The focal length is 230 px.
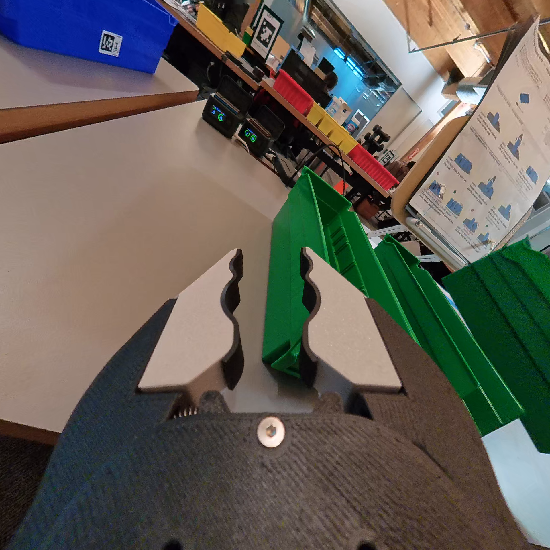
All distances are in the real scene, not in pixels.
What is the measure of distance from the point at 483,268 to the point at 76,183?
556mm

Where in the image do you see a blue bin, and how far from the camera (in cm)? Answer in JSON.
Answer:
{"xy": [89, 32], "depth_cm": 32.1}

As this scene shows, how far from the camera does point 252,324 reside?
0.771 feet

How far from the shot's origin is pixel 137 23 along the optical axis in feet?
1.210

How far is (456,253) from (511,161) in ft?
0.729

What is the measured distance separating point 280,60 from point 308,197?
3.366 metres

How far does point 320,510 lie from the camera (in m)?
0.040

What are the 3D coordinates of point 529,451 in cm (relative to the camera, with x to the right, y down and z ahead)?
(51.1, 35.5, 46.3)

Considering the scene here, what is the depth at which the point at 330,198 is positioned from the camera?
384mm

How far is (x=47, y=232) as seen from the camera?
0.171 metres

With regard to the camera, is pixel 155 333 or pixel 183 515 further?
pixel 155 333

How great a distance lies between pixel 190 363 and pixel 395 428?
0.185 feet

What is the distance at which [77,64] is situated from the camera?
1.061 feet

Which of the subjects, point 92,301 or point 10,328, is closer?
point 10,328

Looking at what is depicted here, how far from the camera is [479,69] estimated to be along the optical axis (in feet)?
14.976

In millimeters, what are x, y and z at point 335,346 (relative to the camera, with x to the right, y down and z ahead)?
(20, 23, 74)

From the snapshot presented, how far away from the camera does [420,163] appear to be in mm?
480

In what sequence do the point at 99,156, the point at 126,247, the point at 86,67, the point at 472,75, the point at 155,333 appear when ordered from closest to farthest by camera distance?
the point at 155,333
the point at 126,247
the point at 99,156
the point at 86,67
the point at 472,75
